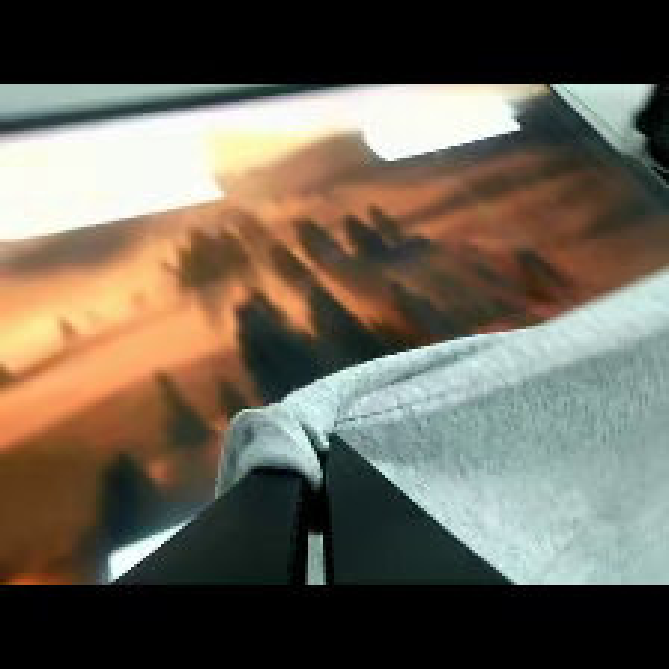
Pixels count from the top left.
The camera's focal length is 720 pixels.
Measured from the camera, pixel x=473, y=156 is 1.120 m away.
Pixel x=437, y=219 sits 1.016 m from the camera.
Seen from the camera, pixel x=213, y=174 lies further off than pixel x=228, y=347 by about 0.151 m.
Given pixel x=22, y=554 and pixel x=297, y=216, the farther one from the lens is pixel x=297, y=216.
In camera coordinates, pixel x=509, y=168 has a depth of 1.126 m.
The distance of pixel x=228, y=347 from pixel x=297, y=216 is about 0.238 m.
